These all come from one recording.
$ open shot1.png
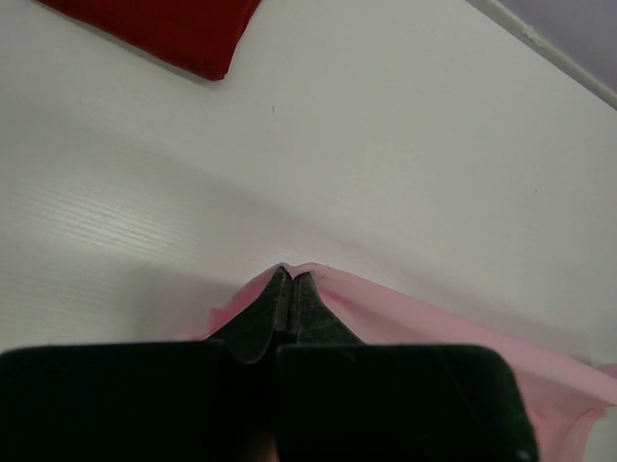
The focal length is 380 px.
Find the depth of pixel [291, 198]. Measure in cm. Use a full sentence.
The depth of pixel [291, 198] is 35 cm.

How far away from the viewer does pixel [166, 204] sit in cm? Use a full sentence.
Pixel [166, 204] appears at a camera distance of 31 cm.

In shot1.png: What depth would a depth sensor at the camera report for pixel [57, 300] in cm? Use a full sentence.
The distance between the lens and pixel [57, 300] is 27 cm.

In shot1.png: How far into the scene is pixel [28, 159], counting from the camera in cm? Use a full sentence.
The z-distance from the camera to pixel [28, 159] is 27 cm.

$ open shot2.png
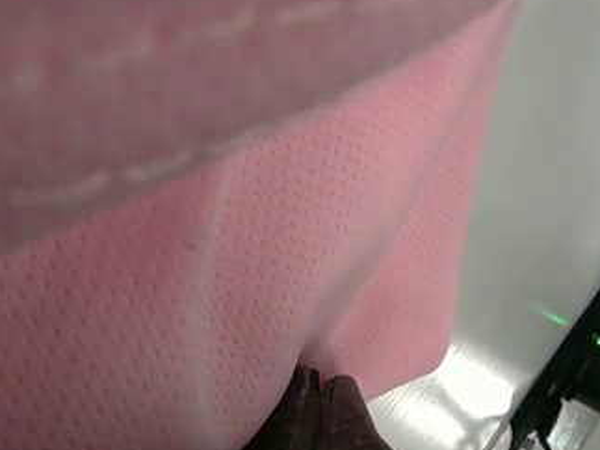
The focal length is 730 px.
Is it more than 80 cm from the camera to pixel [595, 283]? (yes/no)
no

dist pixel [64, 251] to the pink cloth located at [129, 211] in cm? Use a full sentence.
The distance of pixel [64, 251] from the pink cloth located at [129, 211] is about 1 cm.

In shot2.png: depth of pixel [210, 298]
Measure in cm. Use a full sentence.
Pixel [210, 298] has a depth from the camera of 11 cm.

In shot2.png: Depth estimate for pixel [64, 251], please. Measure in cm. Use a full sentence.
The range from the camera to pixel [64, 251] is 9 cm.

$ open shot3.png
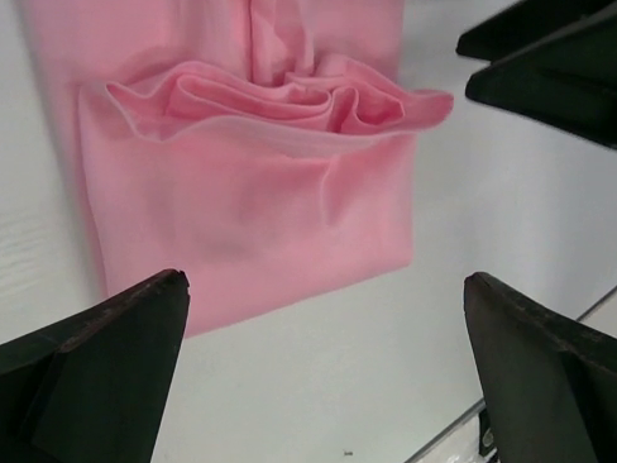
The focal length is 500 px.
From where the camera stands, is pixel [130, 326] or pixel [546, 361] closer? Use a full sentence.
When pixel [130, 326] and pixel [546, 361] are compared by distance to the camera, the closer is pixel [546, 361].

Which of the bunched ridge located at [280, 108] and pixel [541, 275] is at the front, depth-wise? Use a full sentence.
From the camera's viewpoint, the closer of the bunched ridge located at [280, 108] and pixel [541, 275] is the bunched ridge located at [280, 108].

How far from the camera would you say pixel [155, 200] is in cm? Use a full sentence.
Judging by eye, pixel [155, 200] is 27 cm from the camera.

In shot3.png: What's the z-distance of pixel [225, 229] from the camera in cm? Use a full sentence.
Judging by eye, pixel [225, 229] is 29 cm from the camera.

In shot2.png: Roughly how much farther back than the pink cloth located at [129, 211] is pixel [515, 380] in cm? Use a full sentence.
The additional distance from the camera to pixel [515, 380], beyond the pink cloth located at [129, 211], is 29 cm.

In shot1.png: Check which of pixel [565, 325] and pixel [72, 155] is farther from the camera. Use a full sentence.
Checking pixel [565, 325] against pixel [72, 155], the farther from the camera turns out to be pixel [565, 325].

